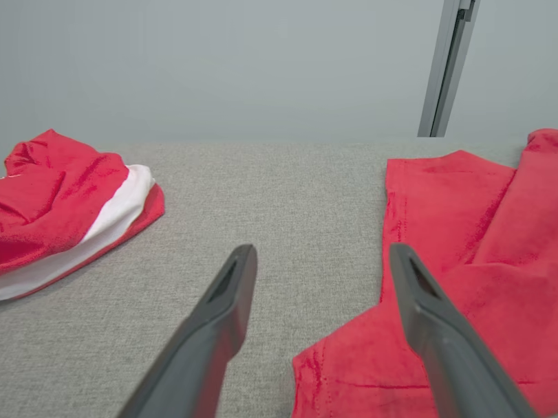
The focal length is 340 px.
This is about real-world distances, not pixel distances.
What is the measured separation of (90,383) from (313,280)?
0.128 meters

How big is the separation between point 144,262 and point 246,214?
0.266 ft

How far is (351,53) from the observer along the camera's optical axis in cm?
62.3

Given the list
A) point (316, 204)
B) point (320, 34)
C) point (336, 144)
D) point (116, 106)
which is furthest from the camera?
point (116, 106)

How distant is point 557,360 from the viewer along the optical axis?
14.6 cm

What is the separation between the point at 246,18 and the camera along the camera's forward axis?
599 millimetres

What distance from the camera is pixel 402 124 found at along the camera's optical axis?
69.3cm

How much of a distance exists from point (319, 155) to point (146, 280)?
21.7 cm

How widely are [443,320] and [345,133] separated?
2.203ft

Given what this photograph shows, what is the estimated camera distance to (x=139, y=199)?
26.9 centimetres

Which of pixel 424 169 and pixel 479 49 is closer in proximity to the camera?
pixel 424 169

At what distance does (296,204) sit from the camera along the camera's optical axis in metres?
0.284

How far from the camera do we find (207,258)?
0.779 feet

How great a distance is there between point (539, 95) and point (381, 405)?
787 millimetres

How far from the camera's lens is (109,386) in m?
0.173

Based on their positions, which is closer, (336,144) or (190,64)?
(336,144)

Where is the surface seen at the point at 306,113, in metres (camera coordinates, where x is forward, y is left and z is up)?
(0.688, -0.057, 0.191)

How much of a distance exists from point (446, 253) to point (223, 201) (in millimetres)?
183

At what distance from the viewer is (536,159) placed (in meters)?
0.283

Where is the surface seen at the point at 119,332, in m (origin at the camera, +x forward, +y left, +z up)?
(0.197, 0.088, -0.069)

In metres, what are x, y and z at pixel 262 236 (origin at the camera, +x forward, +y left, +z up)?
(0.252, 0.011, -0.020)

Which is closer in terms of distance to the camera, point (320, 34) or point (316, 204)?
point (316, 204)

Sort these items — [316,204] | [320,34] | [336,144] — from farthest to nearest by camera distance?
1. [320,34]
2. [336,144]
3. [316,204]
